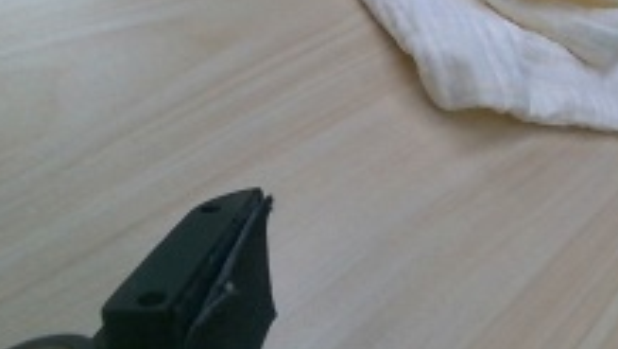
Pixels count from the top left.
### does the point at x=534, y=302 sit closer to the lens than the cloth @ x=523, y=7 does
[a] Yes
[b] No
a

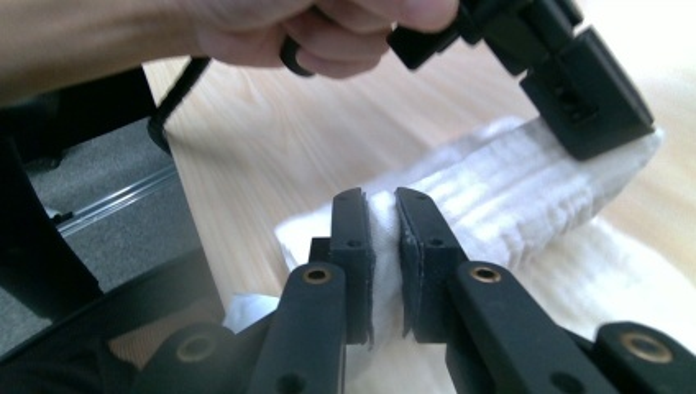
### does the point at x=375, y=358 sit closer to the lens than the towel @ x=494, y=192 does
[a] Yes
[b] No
b

